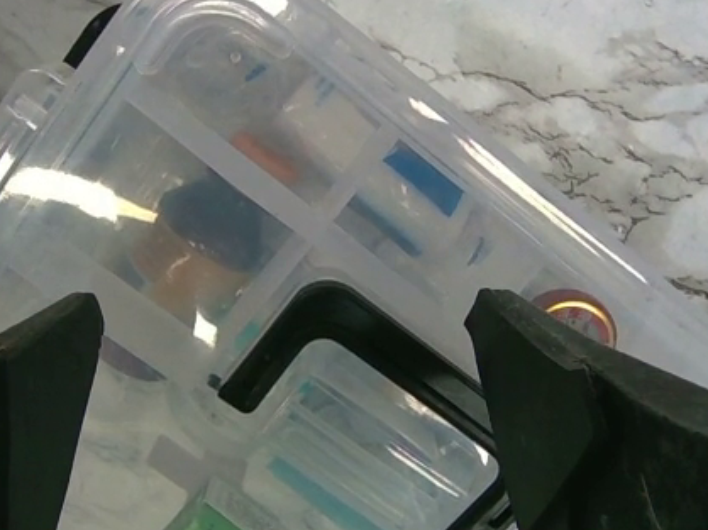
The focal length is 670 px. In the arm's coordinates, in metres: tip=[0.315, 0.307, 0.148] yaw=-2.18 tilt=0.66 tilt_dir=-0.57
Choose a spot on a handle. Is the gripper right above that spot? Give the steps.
Handle: at (348, 320)
Spot straight below the gripper: (286, 298)
Gap right in the image ≈ 0.014 m
Gap up in the image ≈ -0.006 m
Image right, in the arm's axes = (cos(yaw), sin(yaw)) = (cos(-2.18), sin(-2.18)) = (-0.572, -0.820)
Image up, in the arm's axes = (-sin(yaw), cos(yaw)) = (0.820, -0.572)
Move = gap right × image right + gap up × image up = 0.014 × (-0.572, -0.820) + (-0.006) × (0.820, -0.572) = (-0.013, -0.008) m
Target = tip + move = (0.315, 0.307) + (-0.013, -0.008) = (0.302, 0.299) m
Distance to move = √((-0.013)² + (-0.008)²) = 0.015 m
Lined up (within 0.02 m)? 0.015 < 0.02, so yes
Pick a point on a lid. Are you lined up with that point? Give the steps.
Lid: at (193, 65)
Spot straight below the gripper: (286, 298)
Gap right in the image ≈ -0.019 m
Gap up in the image ≈ 0.051 m
Image right, in the arm's axes = (cos(yaw), sin(yaw)) = (cos(-2.18), sin(-2.18)) = (-0.572, -0.820)
Image up, in the arm's axes = (-sin(yaw), cos(yaw)) = (0.820, -0.572)
Move = gap right × image right + gap up × image up = -0.019 × (-0.572, -0.820) + 0.051 × (0.820, -0.572) = (0.053, -0.014) m
Target = tip + move = (0.315, 0.307) + (0.053, -0.014) = (0.368, 0.293) m
Distance to move = √(0.053² + (-0.014)²) = 0.055 m
Lined up (within 0.02 m)? 0.055 ≥ 0.02, so no
